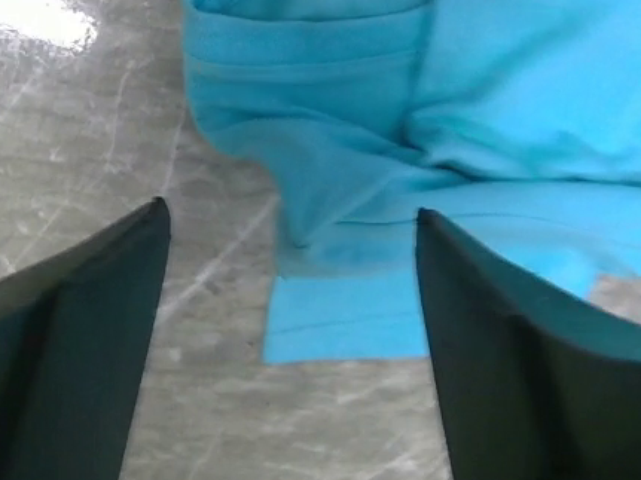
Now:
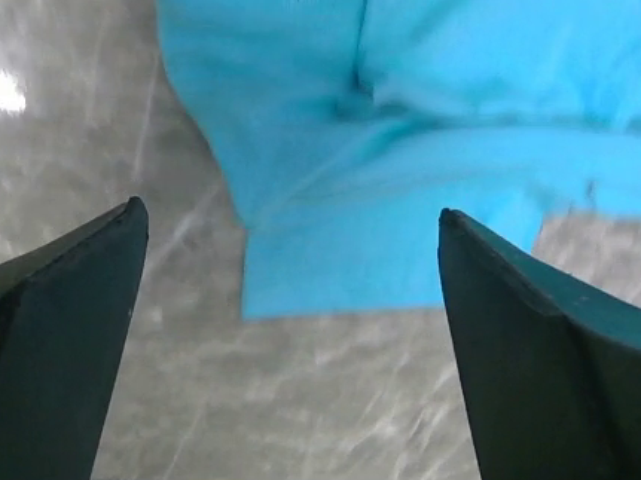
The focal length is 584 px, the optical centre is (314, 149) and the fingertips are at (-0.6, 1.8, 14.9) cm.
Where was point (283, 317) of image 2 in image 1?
[306, 359]
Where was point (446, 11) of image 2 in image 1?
[515, 61]
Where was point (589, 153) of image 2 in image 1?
out of view
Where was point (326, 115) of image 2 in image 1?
[368, 165]
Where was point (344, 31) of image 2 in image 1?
[395, 81]
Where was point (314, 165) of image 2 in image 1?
[350, 217]
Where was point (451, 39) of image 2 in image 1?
[518, 91]
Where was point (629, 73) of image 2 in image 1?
out of view
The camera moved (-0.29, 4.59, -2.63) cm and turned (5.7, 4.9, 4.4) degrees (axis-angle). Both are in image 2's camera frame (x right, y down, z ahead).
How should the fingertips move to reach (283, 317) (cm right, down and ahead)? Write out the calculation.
In image 1: (306, 359)
Lens distortion: small
With the camera's turn undone = (306, 359) rotated by (-5.7, -4.9, -4.4) degrees = (274, 430)
Parallax in y = 430 − 317 = 113 px
Pixels from centre = 430 − 149 = 281 px
Depth = (focal length × move down − pixels from centre × move ahead) / parallax = (584 × 4.59 − 281 × (-2.63)) / 113 = (2680.56 − (-739.03)) / 113 = 3419.59 / 113 = 30.3 cm
Right of the camera = (x − centre x) × depth / focal length = (283 − 314) × 30.3 / 584 = -1.6 cm
Down from the camera = (y − centre y) × depth / focal length = (317 − 149) × 30.3 / 584 = 8.7 cm
Offset = (right, down, depth) − fingertips = (-1.6, 8.7, 30.3) − (-0.6, 1.8, 14.9) = (-1.0, 6.9, 15.4) cm
Between the fingers? no
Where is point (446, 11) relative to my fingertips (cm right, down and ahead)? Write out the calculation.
In image 1: (515, 61)
Lens distortion: small
With the camera's turn undone = (515, 61) rotated by (-5.7, -4.9, -4.4) degrees = (454, 108)
Parallax in y = 108 − 11 = 97 px
Pixels from centre = 108 − 149 = -41 px
Depth = (focal length × move down − pixels from centre × move ahead) / parallax = (584 × 4.59 − (-41) × (-2.63)) / 97 = (2680.56 − 107.83) / 97 = 2572.73 / 97 = 26.5 cm
Right of the camera = (x − centre x) × depth / focal length = (446 − 314) × 26.5 / 584 = 6.0 cm
Down from the camera = (y − centre y) × depth / focal length = (11 − 149) × 26.5 / 584 = -6.3 cm
Offset = (right, down, depth) − fingertips = (6.0, -6.3, 26.5) − (-0.6, 1.8, 14.9) = (6.6, -8.1, 11.6) cm
Between the fingers? no
